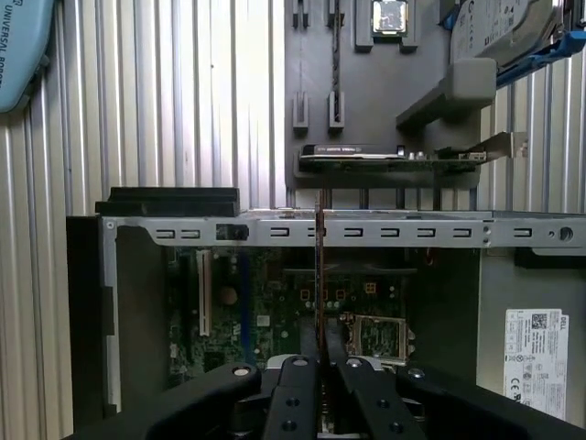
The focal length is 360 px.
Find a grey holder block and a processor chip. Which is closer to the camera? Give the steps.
Grey holder block: at (467, 89), depth ≈ 24.0 cm
Processor chip: at (389, 14), depth ≈ 35.8 cm
Comparison: 24.0 < 35.8
Closer to the camera: grey holder block
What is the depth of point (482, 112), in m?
0.384
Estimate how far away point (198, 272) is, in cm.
37.1
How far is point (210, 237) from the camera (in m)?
0.217
